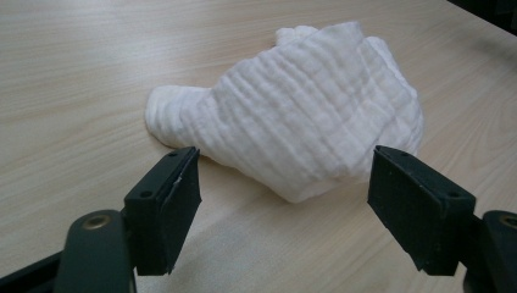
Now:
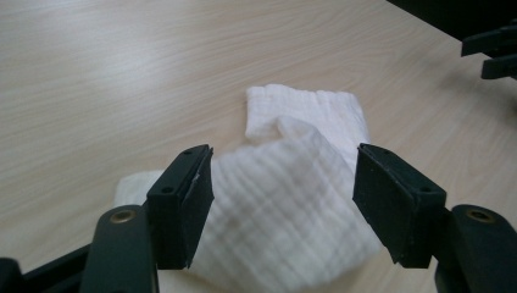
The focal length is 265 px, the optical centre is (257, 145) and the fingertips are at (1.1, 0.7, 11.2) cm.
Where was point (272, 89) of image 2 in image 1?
[302, 30]
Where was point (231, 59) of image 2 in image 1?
[259, 10]
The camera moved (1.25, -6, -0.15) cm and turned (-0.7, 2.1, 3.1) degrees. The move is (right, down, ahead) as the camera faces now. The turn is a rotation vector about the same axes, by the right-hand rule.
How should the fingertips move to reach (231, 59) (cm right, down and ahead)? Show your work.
Same point in image 1: (259, 10)
Lens distortion: small
With the camera's turn undone = (259, 10) rotated by (0.7, -2.1, -3.1) degrees = (242, 6)
Disparity in y = 6 - 59 = -53 px
Pixels from centre = 6 - 145 = -139 px
Depth = (focal length * move down - pixels from centre * move ahead) / disparity = (265 * (-6) - (-139) * (-0.15)) / (-53) = (-1590 - 20.85) / (-53) = -1610.85 / (-53) = 30.4 cm
Right of the camera = (x - centre x) * depth / focal length = (231 - 257) * 30.4 / 265 = -3.0 cm
Down from the camera = (y - centre y) * depth / focal length = (59 - 145) * 30.4 / 265 = -9.9 cm
Offset = (right, down, depth) - fingertips = (-3.0, -9.9, 30.4) - (1.1, 0.7, 11.2) = (-4.1, -10.6, 19.2) cm
Between the fingers? no
